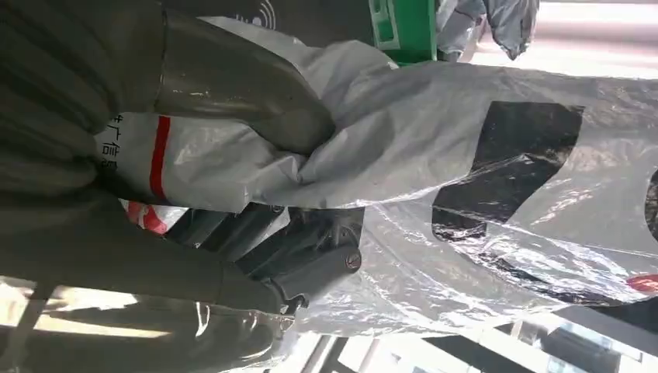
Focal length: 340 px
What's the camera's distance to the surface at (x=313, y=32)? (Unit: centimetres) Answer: 47.3
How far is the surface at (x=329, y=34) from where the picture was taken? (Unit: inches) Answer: 19.8
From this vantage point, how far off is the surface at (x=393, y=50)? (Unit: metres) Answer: 0.619
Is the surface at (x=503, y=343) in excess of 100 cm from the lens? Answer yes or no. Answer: yes
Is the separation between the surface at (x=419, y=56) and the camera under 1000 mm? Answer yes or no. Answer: yes
